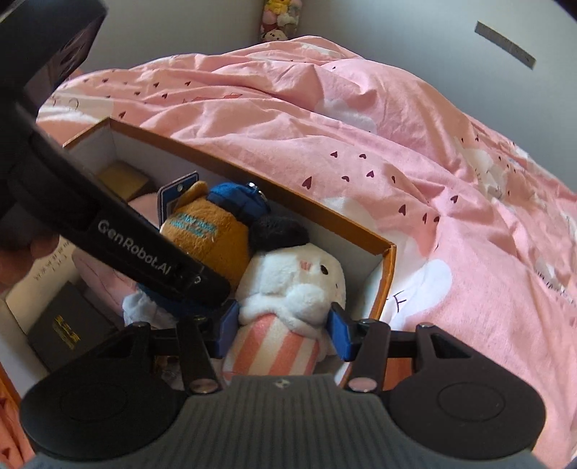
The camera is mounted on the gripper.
Q: Tell me the distance from the camera to the black box at (69,332). I need it in cm.
A: 16.2 centimetres
Q: From where this photo was taken, how far away is point (485,95)? I need it in cm.
A: 112.5 centimetres
Q: From the camera's point of view, which is nearer: point (208,176) or the white plush at (292,285)?
A: the white plush at (292,285)
Q: Given 7 centimetres, is the bear at (206,235) nearer the camera than that?
A: no
Q: Where along the depth axis is point (305,30), counting from the camera? I need it in cm.
A: 149.4 centimetres
